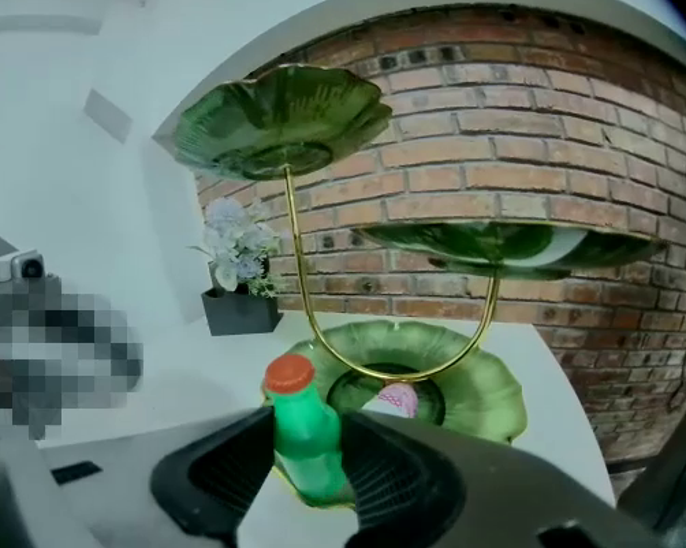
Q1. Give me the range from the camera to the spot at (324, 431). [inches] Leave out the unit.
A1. 3.1

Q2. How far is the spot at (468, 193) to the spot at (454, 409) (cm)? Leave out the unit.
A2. 41.0

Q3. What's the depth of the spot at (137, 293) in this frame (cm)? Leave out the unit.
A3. 46.4

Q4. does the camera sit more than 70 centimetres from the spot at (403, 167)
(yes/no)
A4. no

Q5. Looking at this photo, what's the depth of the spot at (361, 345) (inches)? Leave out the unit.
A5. 10.9

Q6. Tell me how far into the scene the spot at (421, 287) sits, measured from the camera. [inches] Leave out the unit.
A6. 19.1

